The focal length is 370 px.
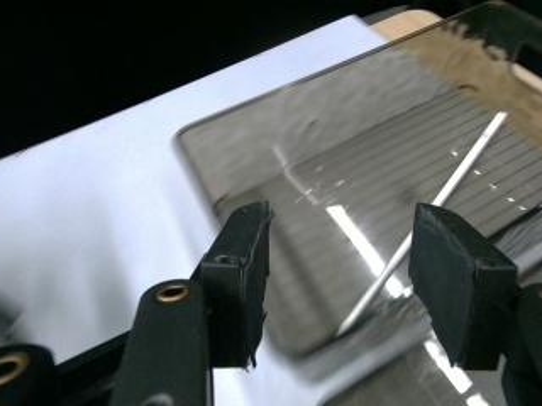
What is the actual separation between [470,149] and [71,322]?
1.047 feet

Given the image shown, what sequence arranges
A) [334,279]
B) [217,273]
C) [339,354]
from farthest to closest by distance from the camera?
[334,279] > [339,354] > [217,273]

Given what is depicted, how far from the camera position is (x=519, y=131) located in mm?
279

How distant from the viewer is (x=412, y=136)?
29.5cm

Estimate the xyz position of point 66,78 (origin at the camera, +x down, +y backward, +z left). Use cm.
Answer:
(-15.6, -48.1, 25.3)

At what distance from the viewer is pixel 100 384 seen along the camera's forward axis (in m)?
0.064

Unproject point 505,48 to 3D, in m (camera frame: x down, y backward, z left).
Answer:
(-0.124, -0.275, -0.187)

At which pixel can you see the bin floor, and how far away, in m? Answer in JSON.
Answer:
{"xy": [300, 151], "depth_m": 0.295}

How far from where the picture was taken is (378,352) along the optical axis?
0.208 metres

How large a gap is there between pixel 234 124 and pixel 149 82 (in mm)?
335

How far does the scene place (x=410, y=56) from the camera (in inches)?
10.82

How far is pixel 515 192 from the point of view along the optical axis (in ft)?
0.823

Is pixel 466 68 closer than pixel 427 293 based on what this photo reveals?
No

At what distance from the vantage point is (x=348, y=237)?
256 millimetres

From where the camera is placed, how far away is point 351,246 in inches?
9.92

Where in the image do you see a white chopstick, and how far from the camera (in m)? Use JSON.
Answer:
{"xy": [471, 159], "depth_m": 0.269}

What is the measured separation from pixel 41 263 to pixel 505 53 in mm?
399

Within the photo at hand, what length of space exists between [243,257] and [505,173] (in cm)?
26.4

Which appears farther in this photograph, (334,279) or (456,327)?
(334,279)
